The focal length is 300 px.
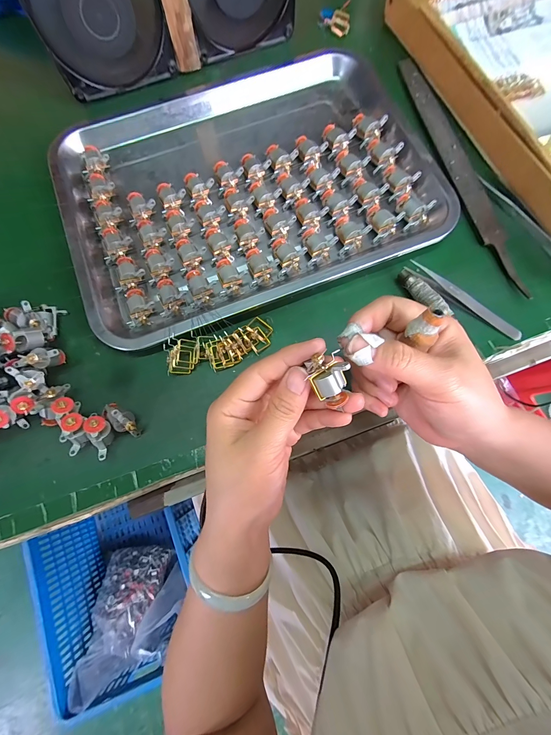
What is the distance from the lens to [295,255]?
0.898ft

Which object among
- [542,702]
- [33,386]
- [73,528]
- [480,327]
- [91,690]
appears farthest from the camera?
[73,528]

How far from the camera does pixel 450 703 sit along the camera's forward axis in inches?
6.35

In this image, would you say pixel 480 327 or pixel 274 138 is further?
pixel 274 138

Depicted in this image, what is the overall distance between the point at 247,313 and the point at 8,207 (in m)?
0.294

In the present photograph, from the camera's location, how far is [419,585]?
0.209 m

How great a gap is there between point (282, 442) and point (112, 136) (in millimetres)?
367

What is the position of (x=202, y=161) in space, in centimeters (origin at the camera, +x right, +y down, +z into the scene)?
(-7.8, -21.9, 32.2)

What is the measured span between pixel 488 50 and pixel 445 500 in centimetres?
48.8

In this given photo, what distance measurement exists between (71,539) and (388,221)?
106.1cm

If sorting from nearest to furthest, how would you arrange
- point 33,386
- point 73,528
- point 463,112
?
1. point 33,386
2. point 463,112
3. point 73,528

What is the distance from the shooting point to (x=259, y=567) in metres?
0.208

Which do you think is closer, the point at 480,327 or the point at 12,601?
the point at 480,327

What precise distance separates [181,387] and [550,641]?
0.286 meters

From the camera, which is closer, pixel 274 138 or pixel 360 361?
pixel 360 361

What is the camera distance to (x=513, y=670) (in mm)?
162

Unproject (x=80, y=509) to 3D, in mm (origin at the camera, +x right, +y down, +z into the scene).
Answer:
(-153, 112, 238)

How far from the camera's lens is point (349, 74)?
0.337 m

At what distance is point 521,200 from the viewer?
291mm

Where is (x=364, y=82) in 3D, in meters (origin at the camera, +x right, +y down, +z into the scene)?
(0.099, -0.316, 0.335)

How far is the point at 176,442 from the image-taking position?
249 millimetres

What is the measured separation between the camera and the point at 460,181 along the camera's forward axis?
0.990 feet

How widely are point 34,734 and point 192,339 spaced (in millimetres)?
1333
